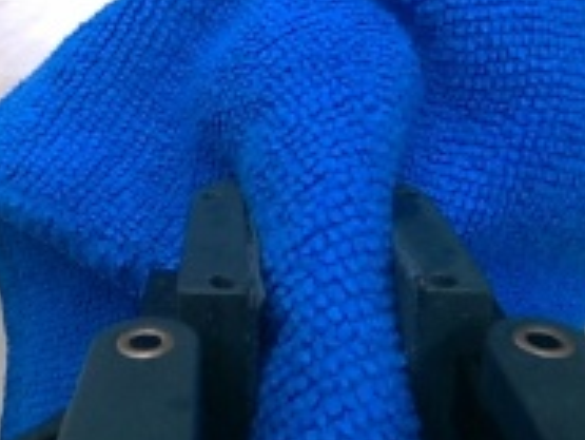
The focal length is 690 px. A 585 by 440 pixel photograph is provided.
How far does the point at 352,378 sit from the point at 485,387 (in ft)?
0.051

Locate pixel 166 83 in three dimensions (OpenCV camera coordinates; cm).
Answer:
(-2.4, -2.6, 12.7)

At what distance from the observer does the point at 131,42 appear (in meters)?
0.127

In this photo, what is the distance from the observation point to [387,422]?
0.080m

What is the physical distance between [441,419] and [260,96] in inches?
2.18

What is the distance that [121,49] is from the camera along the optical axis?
0.418ft

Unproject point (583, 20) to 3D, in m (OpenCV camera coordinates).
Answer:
(0.051, -0.035, 0.125)

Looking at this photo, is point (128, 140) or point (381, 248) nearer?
point (381, 248)

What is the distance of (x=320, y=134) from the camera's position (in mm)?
99

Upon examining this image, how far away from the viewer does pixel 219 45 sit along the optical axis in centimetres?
12.3

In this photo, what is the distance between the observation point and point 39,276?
0.431 feet

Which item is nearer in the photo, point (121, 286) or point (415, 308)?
point (415, 308)

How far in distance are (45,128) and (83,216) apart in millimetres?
21

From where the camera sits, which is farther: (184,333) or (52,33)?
(52,33)

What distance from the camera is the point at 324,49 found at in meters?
0.111

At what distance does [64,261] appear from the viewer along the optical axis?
0.128 metres

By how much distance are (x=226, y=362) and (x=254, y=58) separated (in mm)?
56
